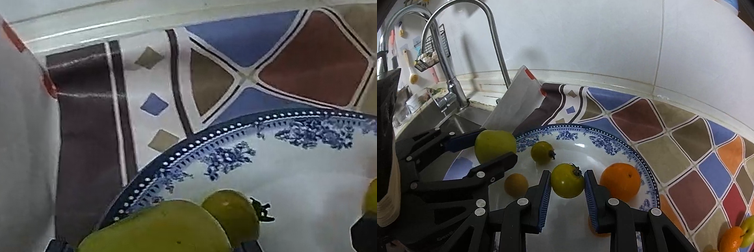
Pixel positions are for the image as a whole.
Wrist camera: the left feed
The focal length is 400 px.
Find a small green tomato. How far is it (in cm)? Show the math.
Position in the image: (233, 217)
Edge pixels: (220, 190), (257, 237)
Size in the image = sqrt((257 - 220)**2 + (237 - 190)**2) = 60 px
Physical size ~ 2.5 cm
Distance = focal length * physical size / size in the image = 400 * 2.5 / 60 = 16.7 cm
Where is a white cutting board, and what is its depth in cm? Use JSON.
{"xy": [18, 161], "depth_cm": 17.3}
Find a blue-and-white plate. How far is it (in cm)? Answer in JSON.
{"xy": [223, 155], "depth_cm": 20.1}
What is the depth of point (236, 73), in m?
0.259
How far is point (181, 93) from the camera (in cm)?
25.9
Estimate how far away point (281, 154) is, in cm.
20.1
